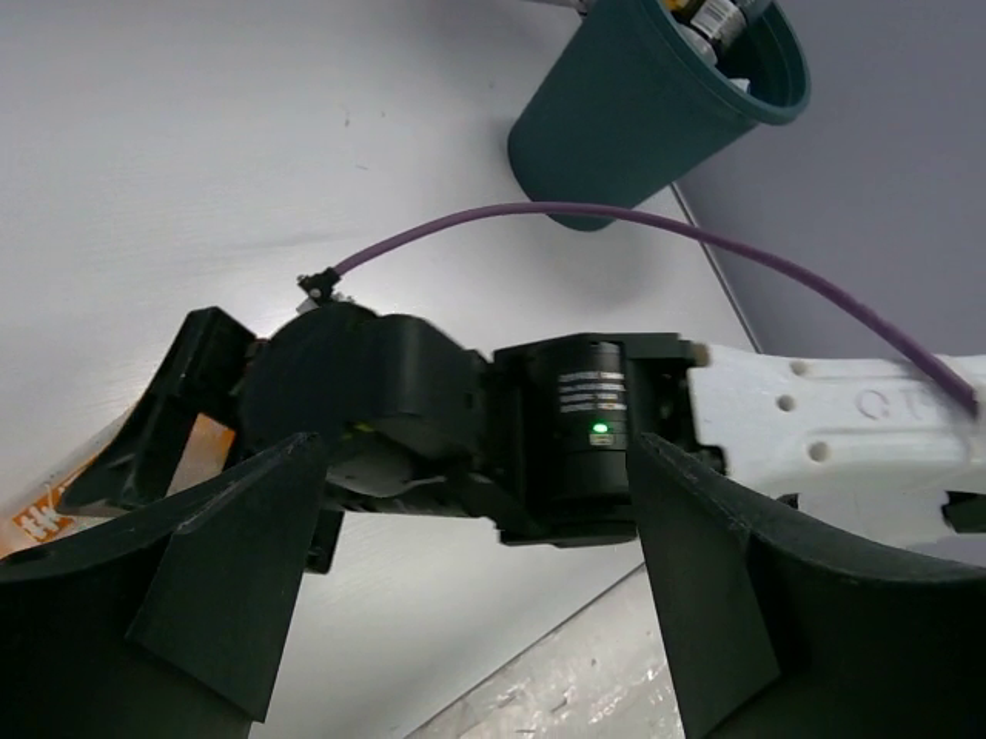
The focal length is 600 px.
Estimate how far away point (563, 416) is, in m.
0.23
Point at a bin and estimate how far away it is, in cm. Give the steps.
Location: (632, 123)
Edges: (529, 103), (808, 103)
Size in pixels = 808 - 529 = 279 px
True size: about 26.8 cm
Distance from the camera = focal length * true size / size in pixels = 600 * 26.8 / 279 = 57.6 cm
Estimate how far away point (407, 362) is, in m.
0.19
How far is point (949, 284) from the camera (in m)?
0.68
